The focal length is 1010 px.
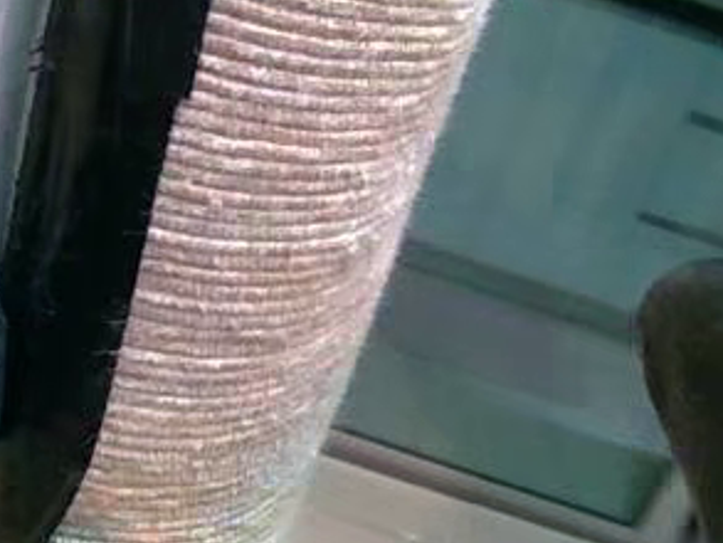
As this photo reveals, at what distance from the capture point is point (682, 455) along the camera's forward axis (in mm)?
101

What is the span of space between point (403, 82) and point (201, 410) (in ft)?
0.124

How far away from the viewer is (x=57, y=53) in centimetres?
8.1

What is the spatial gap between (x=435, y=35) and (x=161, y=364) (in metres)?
0.040

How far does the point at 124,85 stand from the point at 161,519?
0.047 m

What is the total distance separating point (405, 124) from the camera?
98mm

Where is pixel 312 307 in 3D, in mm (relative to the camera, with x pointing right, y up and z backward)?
(-5, -4, -104)

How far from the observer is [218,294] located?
0.095 m

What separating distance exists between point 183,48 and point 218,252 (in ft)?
0.067

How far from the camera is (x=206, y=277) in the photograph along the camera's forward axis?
9.3 cm

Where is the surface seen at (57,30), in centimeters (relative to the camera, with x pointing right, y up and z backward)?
(-2.5, 2.0, -8.1)

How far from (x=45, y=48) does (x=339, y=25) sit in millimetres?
25

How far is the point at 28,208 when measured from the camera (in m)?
0.087

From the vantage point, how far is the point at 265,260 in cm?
9.6

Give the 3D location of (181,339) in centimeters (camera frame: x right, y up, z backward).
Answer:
(-1.7, -0.6, -9.5)

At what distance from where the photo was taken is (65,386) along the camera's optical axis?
0.302 ft

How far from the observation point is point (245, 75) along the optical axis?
8.3cm

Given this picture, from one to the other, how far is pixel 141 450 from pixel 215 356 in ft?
0.038
